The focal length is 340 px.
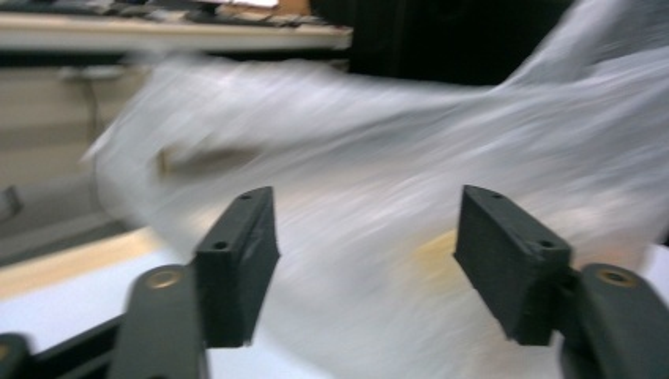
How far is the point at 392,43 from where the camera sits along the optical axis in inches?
60.01

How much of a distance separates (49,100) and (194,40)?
0.52 meters

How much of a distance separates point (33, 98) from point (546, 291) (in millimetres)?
1448

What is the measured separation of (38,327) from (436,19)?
166.9 centimetres

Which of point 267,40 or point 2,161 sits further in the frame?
point 267,40

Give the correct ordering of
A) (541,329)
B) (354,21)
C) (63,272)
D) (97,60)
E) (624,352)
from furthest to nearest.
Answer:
(354,21)
(97,60)
(63,272)
(541,329)
(624,352)

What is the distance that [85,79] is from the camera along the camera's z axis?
1.14m

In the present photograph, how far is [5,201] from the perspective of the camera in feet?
4.60

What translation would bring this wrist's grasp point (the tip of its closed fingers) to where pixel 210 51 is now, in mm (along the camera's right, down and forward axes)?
(-380, -421, 904)

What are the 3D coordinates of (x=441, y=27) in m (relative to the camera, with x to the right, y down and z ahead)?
(0.475, -0.725, 1.524)

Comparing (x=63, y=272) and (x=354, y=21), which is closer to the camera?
(x=63, y=272)

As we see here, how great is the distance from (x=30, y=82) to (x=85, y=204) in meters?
0.56

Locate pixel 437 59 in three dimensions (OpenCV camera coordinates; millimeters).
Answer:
(472, -599, 1565)

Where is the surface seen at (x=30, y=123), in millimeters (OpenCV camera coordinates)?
(-982, -213, 1098)

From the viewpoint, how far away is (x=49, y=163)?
118.0 centimetres

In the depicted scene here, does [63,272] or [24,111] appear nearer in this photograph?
[63,272]

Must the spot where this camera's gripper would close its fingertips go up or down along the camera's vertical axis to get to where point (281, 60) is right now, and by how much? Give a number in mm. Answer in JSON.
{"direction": "up", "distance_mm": 452}

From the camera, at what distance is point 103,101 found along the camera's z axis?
1205 mm

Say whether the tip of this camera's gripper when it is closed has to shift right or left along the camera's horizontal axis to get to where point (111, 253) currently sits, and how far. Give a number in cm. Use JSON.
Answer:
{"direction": "left", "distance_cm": 25.6}

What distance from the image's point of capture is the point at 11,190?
1463 mm

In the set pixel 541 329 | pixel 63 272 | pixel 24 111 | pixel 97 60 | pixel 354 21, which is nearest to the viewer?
pixel 541 329

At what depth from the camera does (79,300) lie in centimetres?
31.8

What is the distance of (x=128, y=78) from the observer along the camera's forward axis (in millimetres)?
1228

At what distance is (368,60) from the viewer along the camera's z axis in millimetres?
1504

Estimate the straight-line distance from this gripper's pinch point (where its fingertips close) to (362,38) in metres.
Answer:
1.46

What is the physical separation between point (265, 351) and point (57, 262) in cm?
24.8

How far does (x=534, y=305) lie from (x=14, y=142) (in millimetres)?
1492
